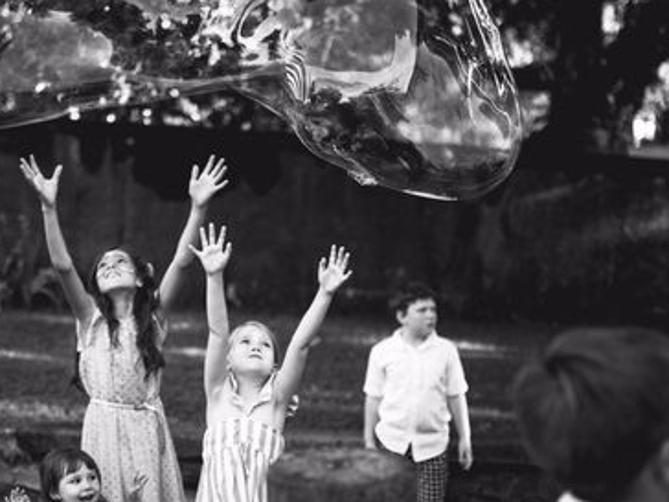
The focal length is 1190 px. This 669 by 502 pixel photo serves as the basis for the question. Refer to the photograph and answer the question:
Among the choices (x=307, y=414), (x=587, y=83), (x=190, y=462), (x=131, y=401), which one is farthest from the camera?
(x=587, y=83)

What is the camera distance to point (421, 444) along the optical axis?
17.4 ft

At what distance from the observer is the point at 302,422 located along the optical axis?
7397 millimetres

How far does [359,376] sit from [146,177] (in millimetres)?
4319

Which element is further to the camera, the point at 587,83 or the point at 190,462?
the point at 587,83

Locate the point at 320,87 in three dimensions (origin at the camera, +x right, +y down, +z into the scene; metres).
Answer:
(-0.06, -0.66, 4.87)

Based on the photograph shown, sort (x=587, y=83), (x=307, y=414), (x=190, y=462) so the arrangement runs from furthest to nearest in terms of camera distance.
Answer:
(x=587, y=83), (x=307, y=414), (x=190, y=462)

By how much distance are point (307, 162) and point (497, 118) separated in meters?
7.76

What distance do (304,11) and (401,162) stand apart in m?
0.76

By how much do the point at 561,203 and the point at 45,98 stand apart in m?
8.48

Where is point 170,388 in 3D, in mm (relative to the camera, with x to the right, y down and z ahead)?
(-1139, 954, 8143)

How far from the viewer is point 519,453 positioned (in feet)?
22.2

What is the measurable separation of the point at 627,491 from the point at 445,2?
3.39 m

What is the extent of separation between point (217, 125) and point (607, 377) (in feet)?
35.5

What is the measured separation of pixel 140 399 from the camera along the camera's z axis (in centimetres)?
446

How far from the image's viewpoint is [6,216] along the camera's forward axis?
40.6 feet

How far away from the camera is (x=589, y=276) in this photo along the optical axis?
1278cm

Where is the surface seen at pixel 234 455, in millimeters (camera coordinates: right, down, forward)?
(-336, 685, 3949)

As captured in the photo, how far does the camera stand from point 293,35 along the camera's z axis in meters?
4.96

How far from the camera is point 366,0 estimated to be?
4999 mm

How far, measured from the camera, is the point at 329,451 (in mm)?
2751

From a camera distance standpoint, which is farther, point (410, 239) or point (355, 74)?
point (410, 239)
